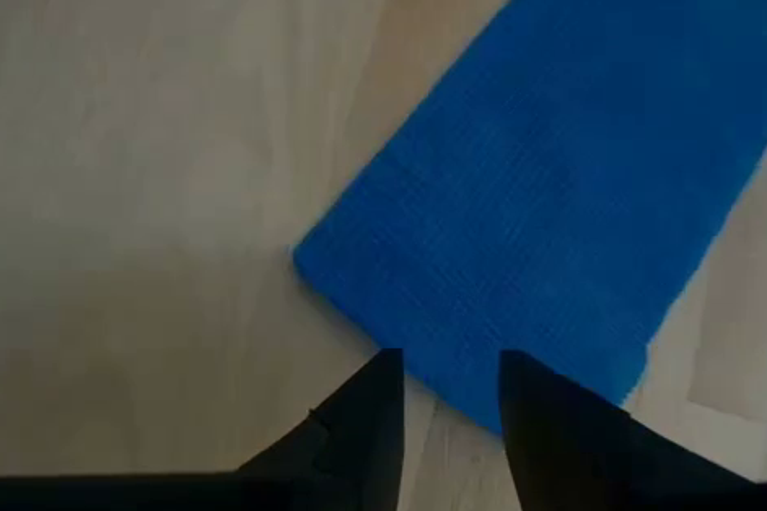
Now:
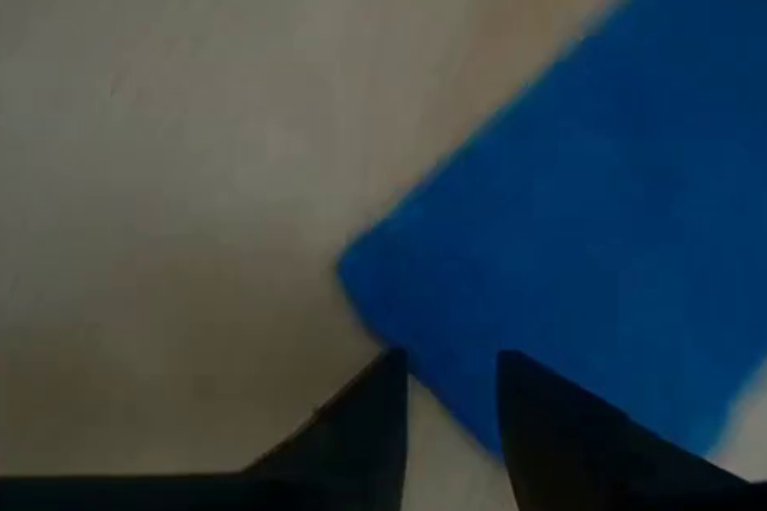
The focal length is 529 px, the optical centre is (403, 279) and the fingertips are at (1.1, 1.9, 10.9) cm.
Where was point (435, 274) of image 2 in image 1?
[378, 258]
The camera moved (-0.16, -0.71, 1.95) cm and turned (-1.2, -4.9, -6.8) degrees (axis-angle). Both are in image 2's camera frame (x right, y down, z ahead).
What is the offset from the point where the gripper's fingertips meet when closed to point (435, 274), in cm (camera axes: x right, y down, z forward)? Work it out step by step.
Same point in image 1: (378, 258)
Lens distortion: small
Without the rotation = (378, 258) rotated by (1.2, 4.9, 6.8) degrees = (426, 247)
Disparity in y = 247 - 274 = -27 px
Pixels from centre = 247 - 279 = -32 px
Depth = (focal length × move down - pixels from centre × move ahead) / disparity = (529 × (-0.71) - (-32) × 1.95) / (-27) = (-375.59 - (-62.4)) / (-27) = -313.19 / (-27) = 11.6 cm
Right of the camera = (x - centre x) × depth / focal length = (435 - 403) × 11.6 / 529 = 0.7 cm
Down from the camera = (y - centre y) × depth / focal length = (274 - 279) × 11.6 / 529 = -0.1 cm
Offset = (right, down, depth) - fingertips = (0.7, -0.1, 11.6) - (1.1, 1.9, 10.9) = (-0.4, -2.0, 0.7) cm
Between the fingers? maybe
